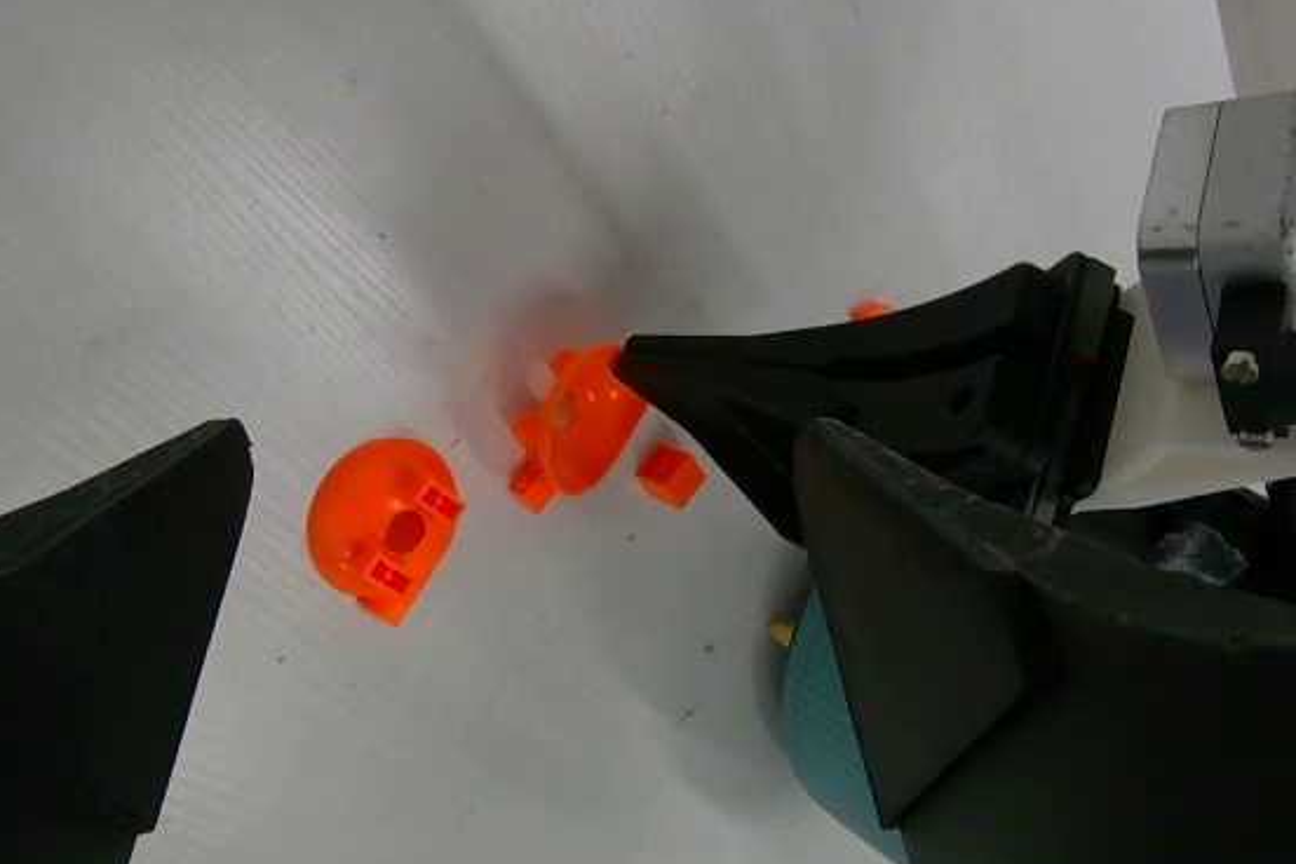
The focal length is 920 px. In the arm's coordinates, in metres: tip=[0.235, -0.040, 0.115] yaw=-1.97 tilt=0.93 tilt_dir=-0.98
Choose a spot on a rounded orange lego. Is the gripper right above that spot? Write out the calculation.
Rounded orange lego: pixel (386, 508)
Going straight down, the gripper lands at: (275, 349)
Error right in the image ≈ 0.025 m
Error up in the image ≈ -0.046 m
Image right, in the arm's axes = (cos(yaw), sin(yaw)) = (cos(-1.97), sin(-1.97)) = (-0.389, -0.921)
Image up, in the arm's axes = (-sin(yaw), cos(yaw)) = (0.921, -0.389)
Move = error right × image right + error up × image up = 0.025 × (-0.389, -0.921) + (-0.046) × (0.921, -0.389) = (-0.052, -0.005) m
Goal = tip + move = (0.235, -0.040) + (-0.052, -0.005) = (0.183, -0.045) m
Distance to move = √((-0.052)² + (-0.005)²) = 0.052 m
Lined up (within 0.02 m)? 0.052 ≥ 0.02, so no
